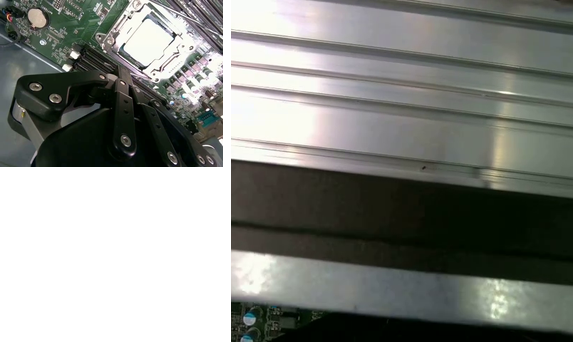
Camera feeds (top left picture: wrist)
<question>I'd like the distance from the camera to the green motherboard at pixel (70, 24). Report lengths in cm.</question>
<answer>~15.7 cm</answer>
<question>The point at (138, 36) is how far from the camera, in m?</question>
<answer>~0.152 m</answer>
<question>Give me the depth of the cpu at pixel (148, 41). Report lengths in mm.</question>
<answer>~155 mm</answer>
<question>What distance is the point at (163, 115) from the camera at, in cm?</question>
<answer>~11.1 cm</answer>
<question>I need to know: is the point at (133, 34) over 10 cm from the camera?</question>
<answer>yes</answer>
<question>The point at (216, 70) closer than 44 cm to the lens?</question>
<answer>yes</answer>
